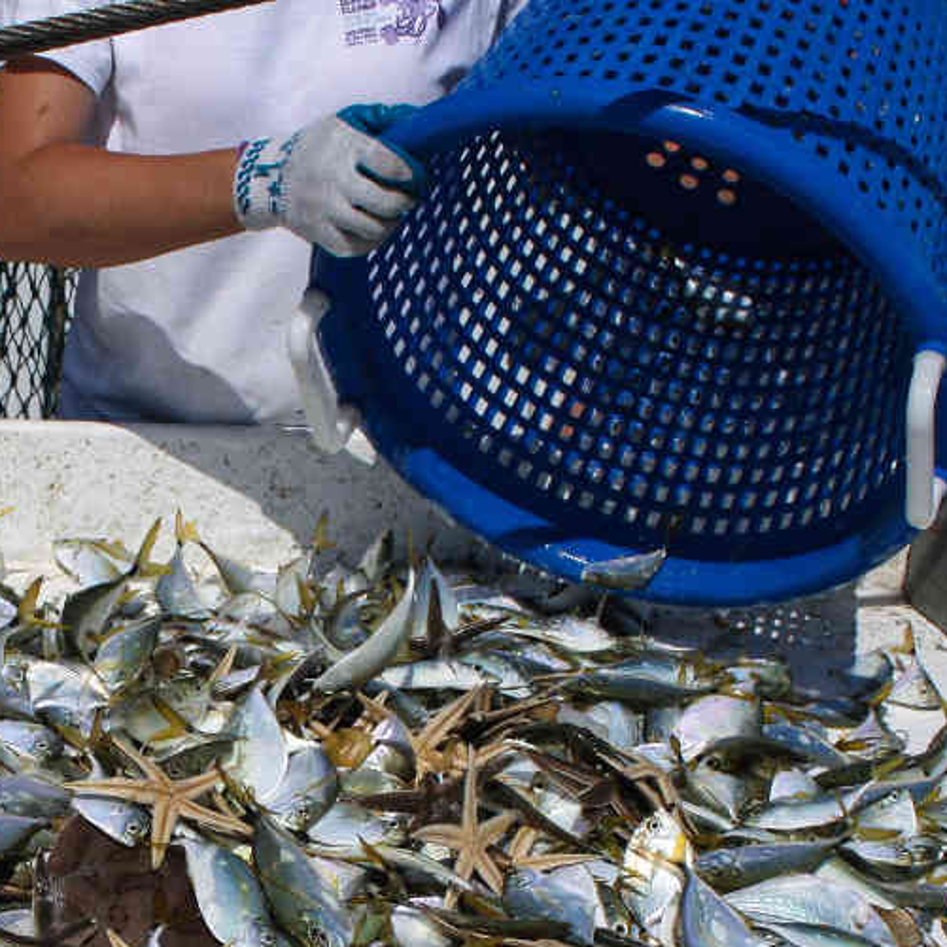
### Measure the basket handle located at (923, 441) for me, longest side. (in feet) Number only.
0.4

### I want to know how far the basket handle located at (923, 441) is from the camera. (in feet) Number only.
4.5

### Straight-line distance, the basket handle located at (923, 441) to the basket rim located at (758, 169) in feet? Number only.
0.7

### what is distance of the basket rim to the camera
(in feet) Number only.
4.4

